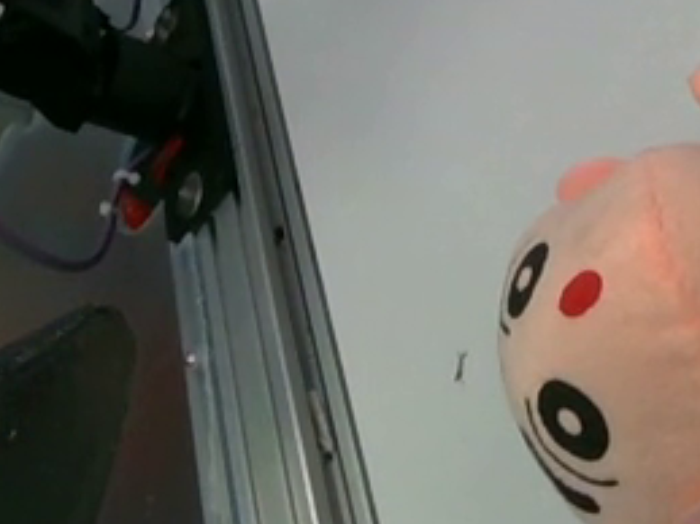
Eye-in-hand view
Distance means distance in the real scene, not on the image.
Prompt: Judging from the image, how far is point (152, 487) from point (274, 112)? Tell me briefly.
Response: 229 mm or so.

Prompt: What is the depth value of point (268, 403)? Answer in a sentence.
Response: I'd say 558 mm.

Prompt: Estimate depth: point (547, 487). Answer in a sentence.
Response: I'd say 383 mm.

Prompt: If I'm looking through this camera, how far away is point (639, 276)? Answer in a sentence.
Response: Its depth is about 247 mm.

Prompt: Let me check the distance from point (268, 79) to point (639, 276). Tell me briefly.
Response: Roughly 438 mm in a straight line.

